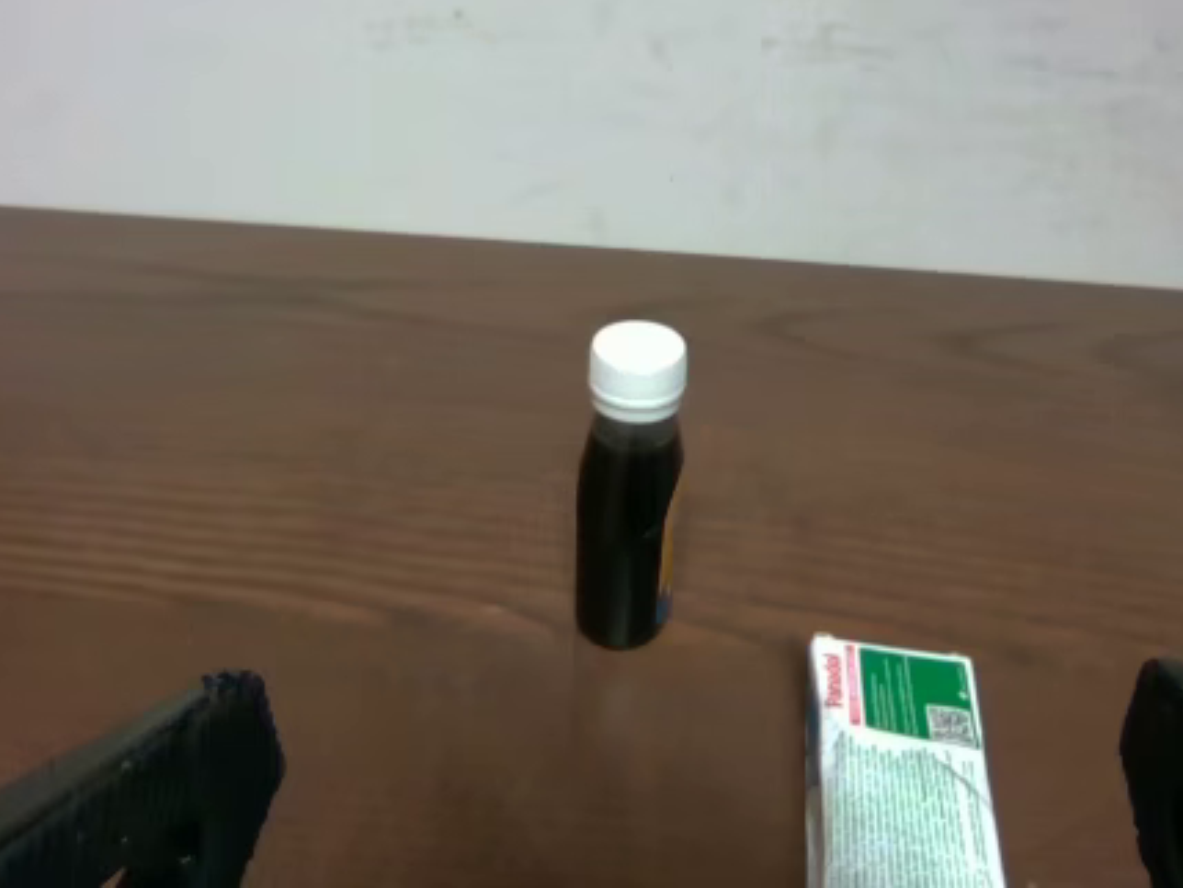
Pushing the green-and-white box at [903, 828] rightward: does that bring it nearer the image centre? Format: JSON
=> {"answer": "no"}
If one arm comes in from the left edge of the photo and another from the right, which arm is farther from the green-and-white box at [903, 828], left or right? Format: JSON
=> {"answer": "left"}
